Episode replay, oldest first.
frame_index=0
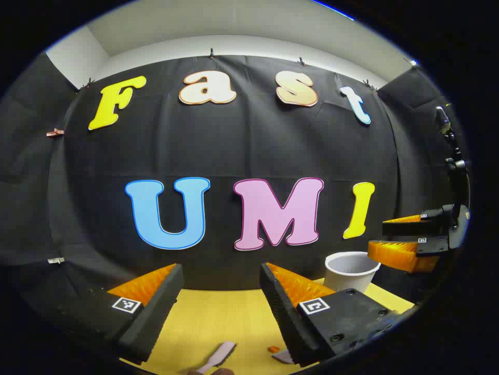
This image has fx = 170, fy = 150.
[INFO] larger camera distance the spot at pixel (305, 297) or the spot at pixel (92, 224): the spot at pixel (92, 224)
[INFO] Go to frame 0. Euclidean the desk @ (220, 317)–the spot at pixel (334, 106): 812 millimeters
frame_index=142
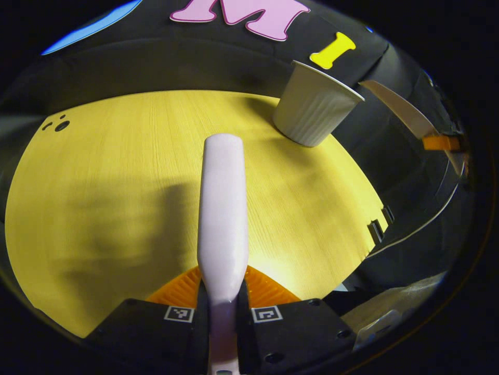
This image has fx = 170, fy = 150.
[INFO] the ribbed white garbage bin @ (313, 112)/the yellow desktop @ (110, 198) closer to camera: the yellow desktop
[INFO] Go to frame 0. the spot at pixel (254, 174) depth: 416 millimeters
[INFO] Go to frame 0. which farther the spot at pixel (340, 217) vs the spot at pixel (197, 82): the spot at pixel (340, 217)
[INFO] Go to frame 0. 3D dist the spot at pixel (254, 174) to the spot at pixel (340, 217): 329 millimeters
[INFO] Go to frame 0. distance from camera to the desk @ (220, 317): 287 millimeters
